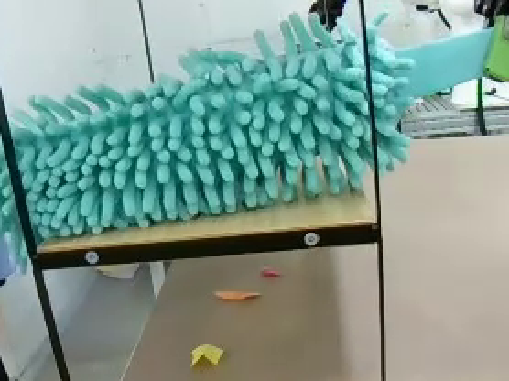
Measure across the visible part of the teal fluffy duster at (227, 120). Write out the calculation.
True size ≈ 22.4 cm
Opposite edges: (18, 157), (408, 89)
Apparent size = √((408 − 18)² + (157 − 89)²) = 396 px
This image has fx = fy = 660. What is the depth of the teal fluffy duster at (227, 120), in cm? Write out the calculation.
Distance = focal length × true size ÷ apparent size = 660 × 22.4 ÷ 396 = 37.3 cm
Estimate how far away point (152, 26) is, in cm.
349.4
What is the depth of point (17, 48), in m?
2.46
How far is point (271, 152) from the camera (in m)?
0.35
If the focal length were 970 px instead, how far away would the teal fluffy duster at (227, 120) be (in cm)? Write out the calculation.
Distance = focal length × true size ÷ apparent size = 970 × 22.4 ÷ 396 = 54.9 cm
